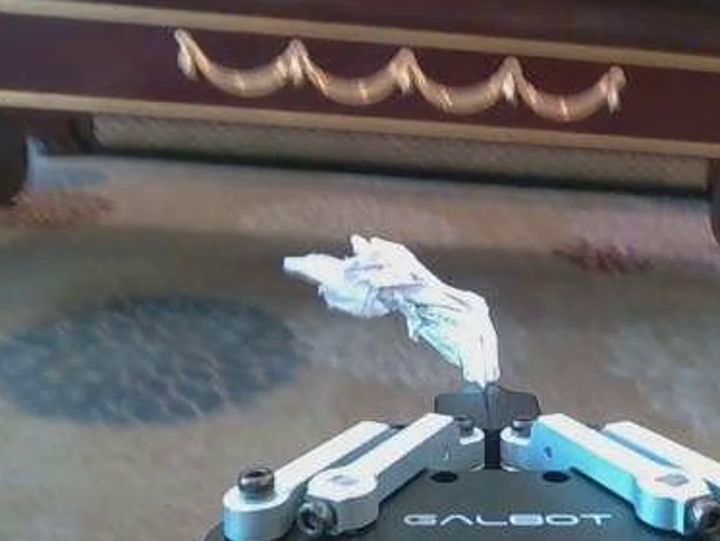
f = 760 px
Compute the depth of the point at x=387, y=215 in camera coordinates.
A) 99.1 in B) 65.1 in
B)
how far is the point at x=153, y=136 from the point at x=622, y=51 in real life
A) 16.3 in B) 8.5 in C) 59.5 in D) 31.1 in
C)
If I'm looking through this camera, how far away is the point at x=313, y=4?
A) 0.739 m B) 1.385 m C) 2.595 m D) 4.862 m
A)
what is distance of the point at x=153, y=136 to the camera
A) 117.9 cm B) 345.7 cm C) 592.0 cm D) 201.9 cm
D)
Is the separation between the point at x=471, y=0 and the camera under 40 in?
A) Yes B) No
A)
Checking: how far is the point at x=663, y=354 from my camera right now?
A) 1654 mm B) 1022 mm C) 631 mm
B)
